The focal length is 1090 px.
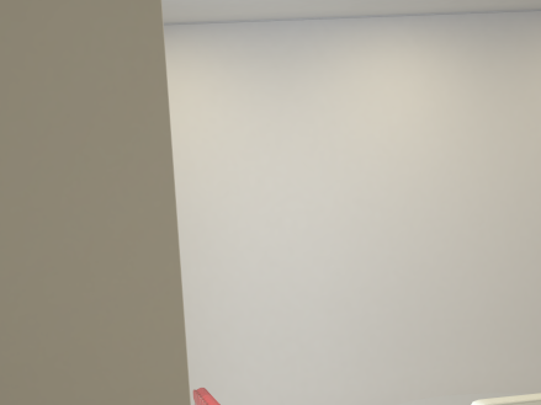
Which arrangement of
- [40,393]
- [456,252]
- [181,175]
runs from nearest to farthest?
[40,393] < [181,175] < [456,252]

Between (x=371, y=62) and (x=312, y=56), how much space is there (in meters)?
0.48

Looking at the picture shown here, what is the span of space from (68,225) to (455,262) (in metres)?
6.82

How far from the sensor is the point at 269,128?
8317mm

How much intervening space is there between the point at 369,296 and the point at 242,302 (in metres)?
1.00

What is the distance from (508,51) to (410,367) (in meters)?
2.62

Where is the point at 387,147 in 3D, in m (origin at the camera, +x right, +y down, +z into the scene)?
(0.90, -0.43, 8.57)

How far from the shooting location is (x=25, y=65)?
6.93ft

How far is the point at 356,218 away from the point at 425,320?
97cm

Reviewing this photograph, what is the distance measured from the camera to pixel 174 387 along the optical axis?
2167mm

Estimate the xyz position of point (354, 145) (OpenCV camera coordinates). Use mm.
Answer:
(636, -435, 8496)

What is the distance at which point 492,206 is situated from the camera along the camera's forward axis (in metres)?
8.78

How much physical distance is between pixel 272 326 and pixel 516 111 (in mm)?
2608

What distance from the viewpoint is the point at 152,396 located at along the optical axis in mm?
2154

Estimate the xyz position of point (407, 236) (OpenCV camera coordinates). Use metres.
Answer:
(1.05, 0.27, 8.58)

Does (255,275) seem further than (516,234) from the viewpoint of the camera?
No

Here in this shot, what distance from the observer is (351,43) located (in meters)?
8.52

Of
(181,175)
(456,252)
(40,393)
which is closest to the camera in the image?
(40,393)

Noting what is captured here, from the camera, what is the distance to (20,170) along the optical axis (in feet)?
6.90

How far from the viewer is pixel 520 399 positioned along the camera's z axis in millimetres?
4123

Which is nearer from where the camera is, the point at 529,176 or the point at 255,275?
the point at 255,275

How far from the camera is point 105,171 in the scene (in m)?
2.15
